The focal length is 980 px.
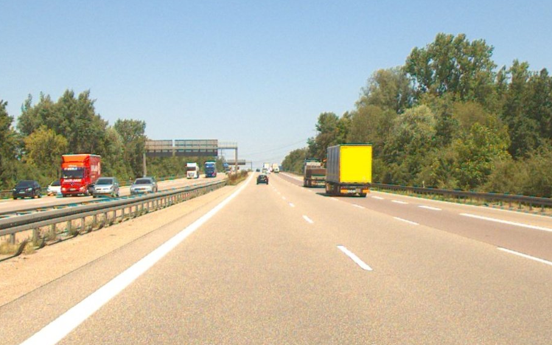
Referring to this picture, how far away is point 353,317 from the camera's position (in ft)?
35.8

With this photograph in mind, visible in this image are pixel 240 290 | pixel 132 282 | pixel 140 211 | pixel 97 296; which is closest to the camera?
pixel 97 296

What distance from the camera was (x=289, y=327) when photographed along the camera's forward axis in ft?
33.4

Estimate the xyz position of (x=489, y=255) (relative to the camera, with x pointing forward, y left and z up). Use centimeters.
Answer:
(2032, -442, -165)

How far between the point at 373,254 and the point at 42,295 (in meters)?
8.95

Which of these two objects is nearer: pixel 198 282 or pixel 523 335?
pixel 523 335

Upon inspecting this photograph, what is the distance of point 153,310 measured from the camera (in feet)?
37.5

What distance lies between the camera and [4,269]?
16.4 meters

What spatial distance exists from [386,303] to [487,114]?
218 feet

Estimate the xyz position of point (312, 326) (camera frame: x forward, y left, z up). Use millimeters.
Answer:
(10212, -381, -1527)

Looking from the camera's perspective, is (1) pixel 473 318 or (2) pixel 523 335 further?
(1) pixel 473 318

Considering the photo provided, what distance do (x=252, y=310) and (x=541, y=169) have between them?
163ft

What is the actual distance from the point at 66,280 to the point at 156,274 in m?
1.57

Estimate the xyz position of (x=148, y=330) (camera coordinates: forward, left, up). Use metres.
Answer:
(9.94, 1.29, -1.51)

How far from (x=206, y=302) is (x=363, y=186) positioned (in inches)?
2611

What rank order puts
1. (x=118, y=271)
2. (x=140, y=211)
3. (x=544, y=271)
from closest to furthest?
(x=118, y=271)
(x=544, y=271)
(x=140, y=211)

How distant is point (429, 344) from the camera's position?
919 cm

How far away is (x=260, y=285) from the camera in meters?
14.2

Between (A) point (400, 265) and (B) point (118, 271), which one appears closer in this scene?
(B) point (118, 271)

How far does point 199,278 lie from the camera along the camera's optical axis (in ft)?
49.3

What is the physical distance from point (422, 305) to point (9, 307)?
16.3 feet

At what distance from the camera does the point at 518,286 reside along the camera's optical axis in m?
14.4

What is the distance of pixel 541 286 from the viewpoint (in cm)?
1455
